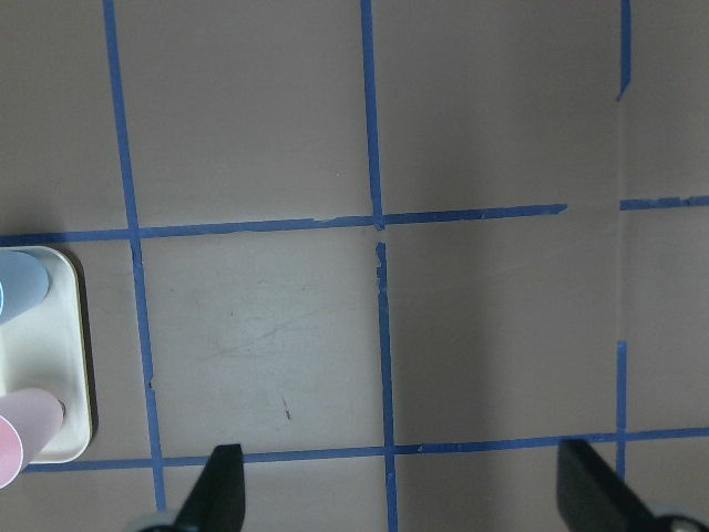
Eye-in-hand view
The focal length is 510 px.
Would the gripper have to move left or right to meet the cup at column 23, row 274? left
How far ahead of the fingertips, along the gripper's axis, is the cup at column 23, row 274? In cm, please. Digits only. 30.2
